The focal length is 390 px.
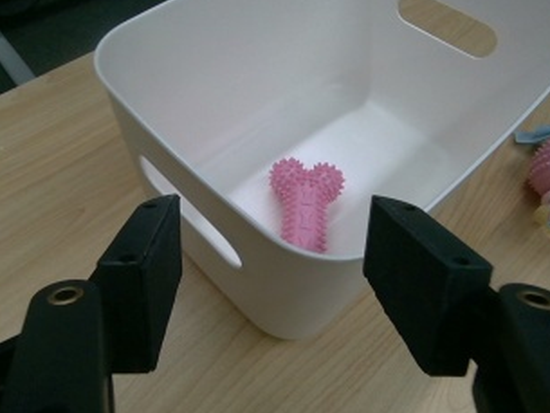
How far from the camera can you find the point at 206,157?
0.332 m

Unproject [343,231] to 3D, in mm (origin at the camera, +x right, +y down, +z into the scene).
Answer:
(53, 20, 315)

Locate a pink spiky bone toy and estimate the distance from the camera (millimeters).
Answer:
[305, 202], 285 millimeters

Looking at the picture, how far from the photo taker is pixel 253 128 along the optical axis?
0.356 metres

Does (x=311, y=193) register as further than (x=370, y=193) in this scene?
No

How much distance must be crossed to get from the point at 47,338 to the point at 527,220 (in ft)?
1.240

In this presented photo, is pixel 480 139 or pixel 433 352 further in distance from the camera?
pixel 480 139

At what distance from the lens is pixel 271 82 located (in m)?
0.343

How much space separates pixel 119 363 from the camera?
7.5cm

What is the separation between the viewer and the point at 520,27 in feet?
0.911

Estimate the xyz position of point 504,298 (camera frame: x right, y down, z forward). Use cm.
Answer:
(3.9, 1.6, 7.1)

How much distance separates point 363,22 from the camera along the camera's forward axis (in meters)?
0.345

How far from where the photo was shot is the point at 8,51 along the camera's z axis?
128.6 centimetres

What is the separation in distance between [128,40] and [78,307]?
19.3cm

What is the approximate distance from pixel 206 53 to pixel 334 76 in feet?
0.520

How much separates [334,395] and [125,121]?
0.686ft

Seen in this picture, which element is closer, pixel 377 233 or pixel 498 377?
pixel 498 377

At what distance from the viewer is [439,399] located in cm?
26.1
